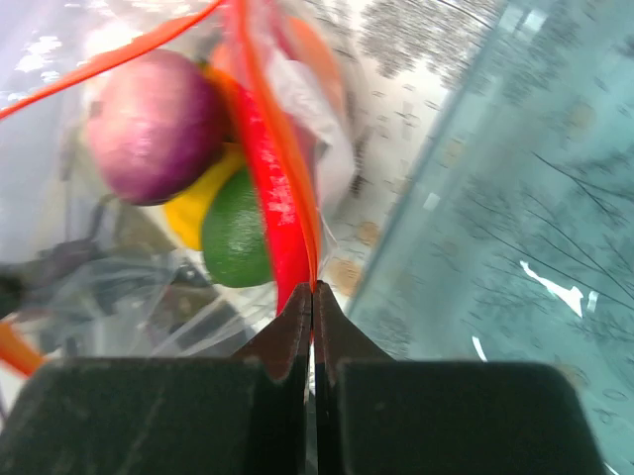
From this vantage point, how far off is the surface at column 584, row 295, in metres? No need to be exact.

0.19

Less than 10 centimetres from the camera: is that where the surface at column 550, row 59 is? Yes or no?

No

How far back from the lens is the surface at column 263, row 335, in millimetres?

93

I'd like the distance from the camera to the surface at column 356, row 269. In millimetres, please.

282

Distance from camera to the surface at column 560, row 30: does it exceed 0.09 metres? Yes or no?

Yes

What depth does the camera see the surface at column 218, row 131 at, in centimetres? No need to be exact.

19

